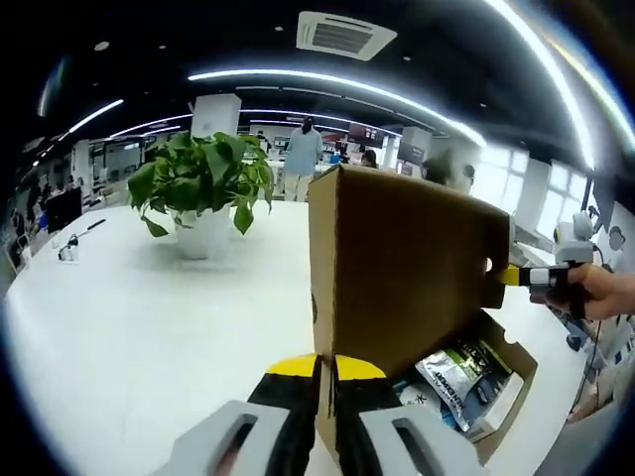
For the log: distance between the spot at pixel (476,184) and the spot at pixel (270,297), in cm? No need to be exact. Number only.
519

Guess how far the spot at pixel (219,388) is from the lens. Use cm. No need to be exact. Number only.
20

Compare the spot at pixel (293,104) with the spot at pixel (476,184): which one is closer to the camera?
spot at pixel (476,184)

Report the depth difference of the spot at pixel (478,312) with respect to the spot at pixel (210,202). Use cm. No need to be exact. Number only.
-10

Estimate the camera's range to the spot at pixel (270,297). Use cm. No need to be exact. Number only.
37

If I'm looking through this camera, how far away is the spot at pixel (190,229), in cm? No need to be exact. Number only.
38

